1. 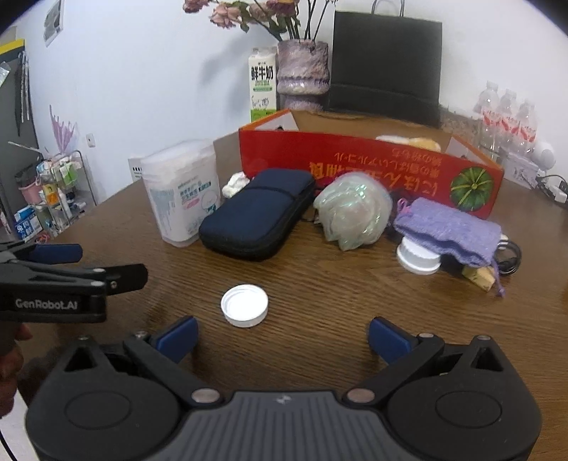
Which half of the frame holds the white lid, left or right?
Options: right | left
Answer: right
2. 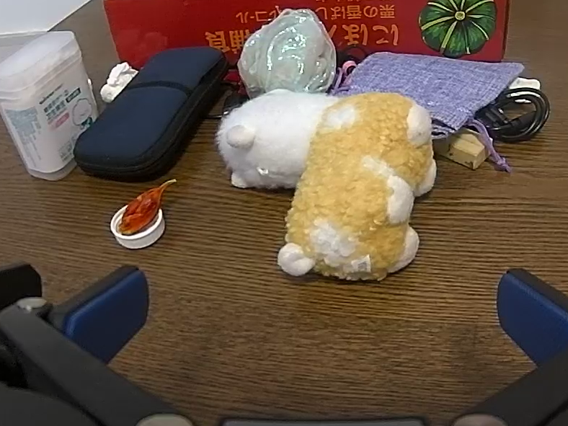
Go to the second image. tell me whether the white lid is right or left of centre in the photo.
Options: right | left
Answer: left
